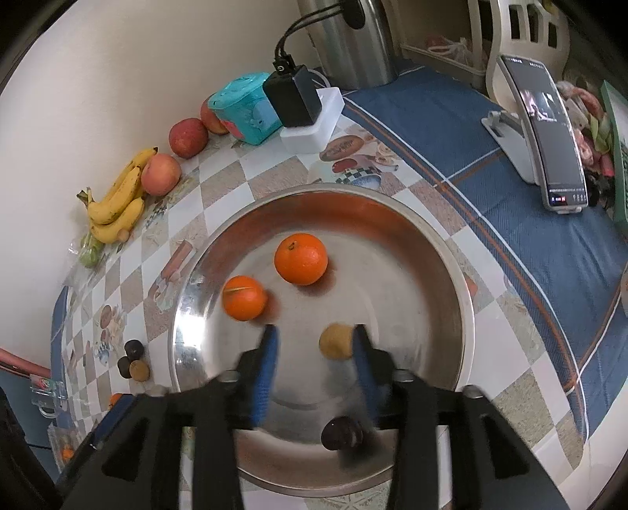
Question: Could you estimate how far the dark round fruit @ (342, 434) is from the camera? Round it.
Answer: Around 0.13 metres.

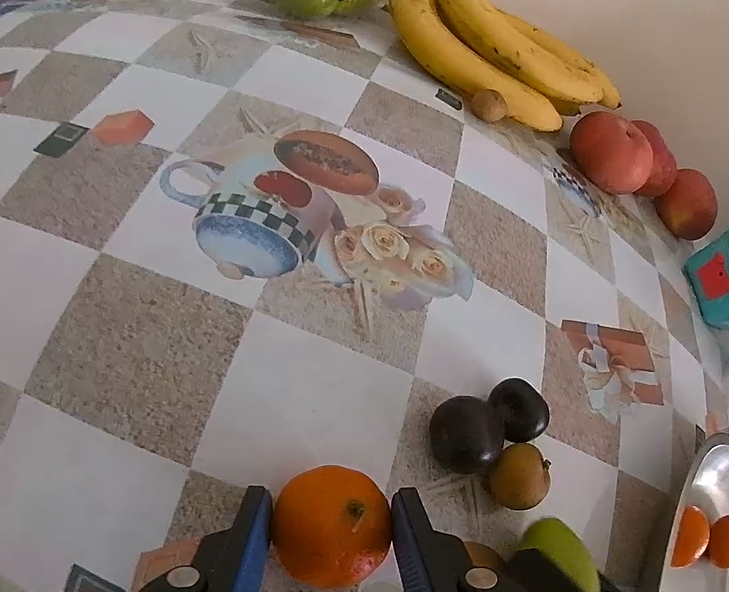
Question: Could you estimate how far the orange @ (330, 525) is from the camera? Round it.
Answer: Around 0.10 metres.

